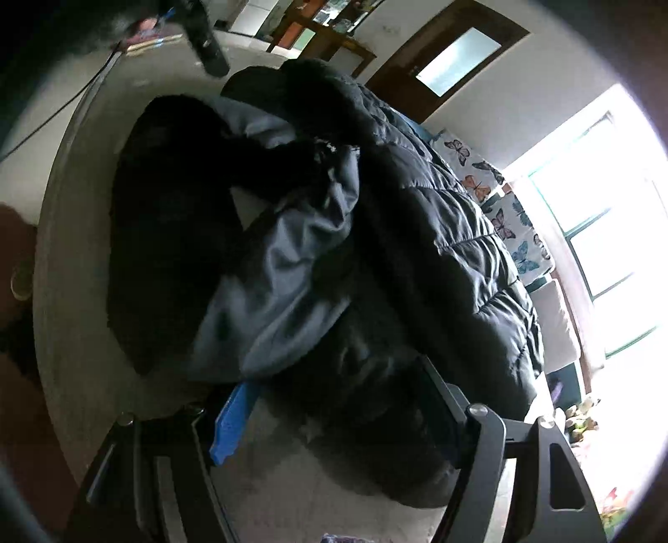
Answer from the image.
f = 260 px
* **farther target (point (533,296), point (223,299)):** Point (533,296)
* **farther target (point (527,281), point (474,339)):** Point (527,281)
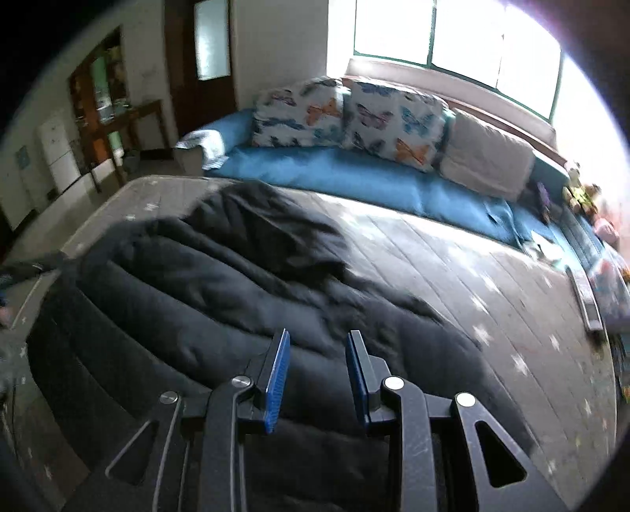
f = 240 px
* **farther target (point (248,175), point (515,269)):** Point (248,175)
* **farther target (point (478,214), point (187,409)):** Point (478,214)
